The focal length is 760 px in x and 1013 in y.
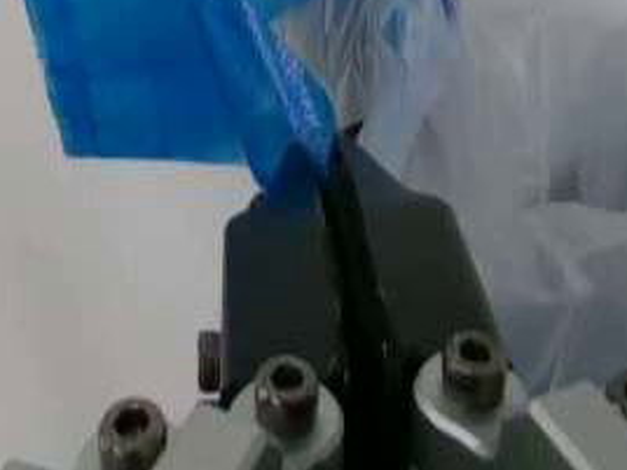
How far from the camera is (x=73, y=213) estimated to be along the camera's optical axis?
1.568 feet

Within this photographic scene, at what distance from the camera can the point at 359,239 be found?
11.8 centimetres

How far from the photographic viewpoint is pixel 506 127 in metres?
0.301

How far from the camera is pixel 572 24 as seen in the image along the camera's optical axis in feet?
0.982

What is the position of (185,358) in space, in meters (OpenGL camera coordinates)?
(-0.078, -0.056, -0.462)

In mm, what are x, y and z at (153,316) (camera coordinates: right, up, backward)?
(-99, -37, -464)

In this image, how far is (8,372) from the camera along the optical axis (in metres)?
0.559

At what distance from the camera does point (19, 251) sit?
1.696 feet

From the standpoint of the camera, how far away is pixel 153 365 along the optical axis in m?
0.474

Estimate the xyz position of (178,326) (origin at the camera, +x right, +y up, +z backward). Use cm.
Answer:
(-8.2, -4.1, -45.6)

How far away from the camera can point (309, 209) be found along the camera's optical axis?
0.126 metres

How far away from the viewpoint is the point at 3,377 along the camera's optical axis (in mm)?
565
